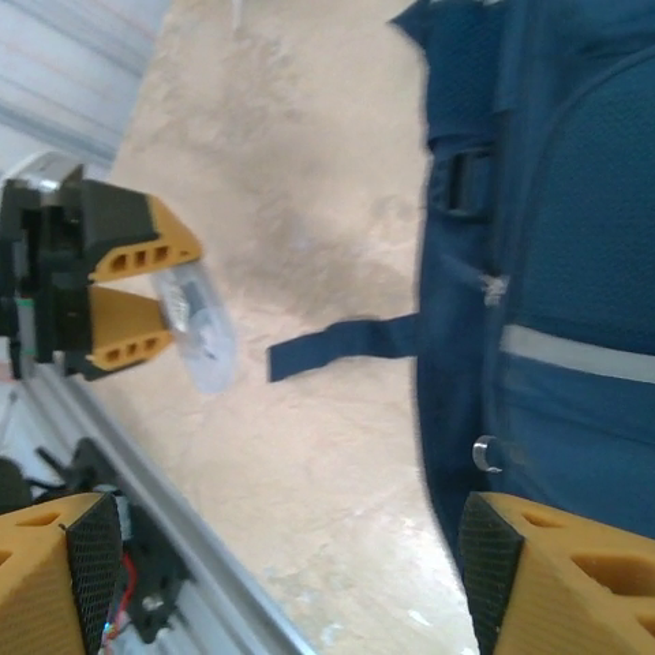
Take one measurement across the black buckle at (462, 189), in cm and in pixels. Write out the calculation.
Physical span ≈ 3.2 cm
Opposite edges: (462, 220), (464, 150)
Apparent span = sqrt((464 - 462)^2 + (220 - 150)^2) = 70 px
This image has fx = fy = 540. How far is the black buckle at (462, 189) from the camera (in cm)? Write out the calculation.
Depth = focal length * physical span / apparent span = 540 * 3.2 / 70 = 24.7 cm
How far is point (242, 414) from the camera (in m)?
0.383
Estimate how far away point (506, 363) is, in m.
0.179
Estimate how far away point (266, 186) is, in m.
0.411
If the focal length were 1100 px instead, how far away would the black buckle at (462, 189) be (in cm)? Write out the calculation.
Depth = focal length * physical span / apparent span = 1100 * 3.2 / 70 = 50.3 cm
